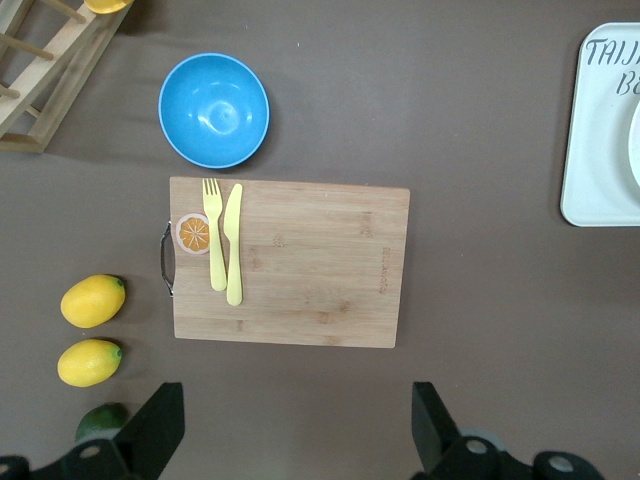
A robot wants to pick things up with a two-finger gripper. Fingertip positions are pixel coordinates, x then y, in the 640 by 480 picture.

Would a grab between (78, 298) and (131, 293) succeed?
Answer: No

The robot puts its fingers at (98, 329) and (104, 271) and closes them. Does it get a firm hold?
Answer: Yes

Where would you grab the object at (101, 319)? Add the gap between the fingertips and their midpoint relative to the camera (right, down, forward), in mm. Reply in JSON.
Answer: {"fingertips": [[79, 273], [116, 322]], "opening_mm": 85, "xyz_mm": [-319, 77, 546]}

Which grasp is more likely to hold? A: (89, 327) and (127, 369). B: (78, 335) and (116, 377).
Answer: B

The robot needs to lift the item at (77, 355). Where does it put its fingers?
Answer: [[83, 332], [100, 385]]

